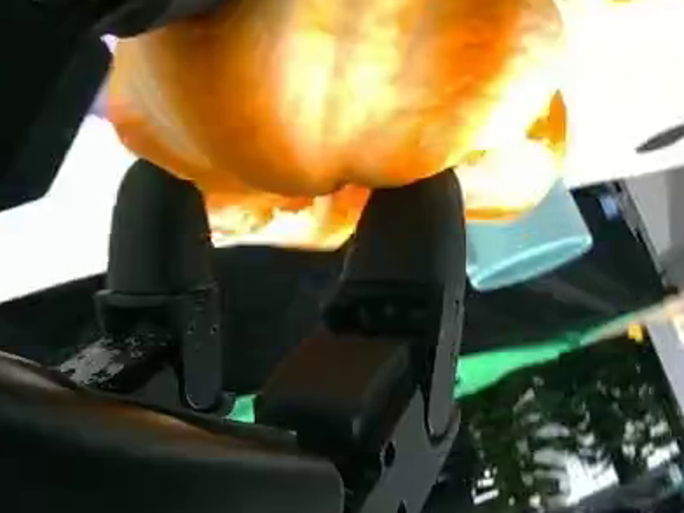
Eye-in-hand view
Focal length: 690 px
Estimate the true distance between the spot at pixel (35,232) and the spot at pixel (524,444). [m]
3.873 meters

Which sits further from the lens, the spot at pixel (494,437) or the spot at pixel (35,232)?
the spot at pixel (494,437)

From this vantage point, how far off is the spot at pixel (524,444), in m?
3.883 meters

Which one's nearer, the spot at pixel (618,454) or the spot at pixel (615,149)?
the spot at pixel (615,149)

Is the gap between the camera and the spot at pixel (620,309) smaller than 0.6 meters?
no

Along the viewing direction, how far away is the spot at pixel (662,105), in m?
0.505 meters

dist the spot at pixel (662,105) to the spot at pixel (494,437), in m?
3.664 meters

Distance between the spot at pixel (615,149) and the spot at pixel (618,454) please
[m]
3.736 meters

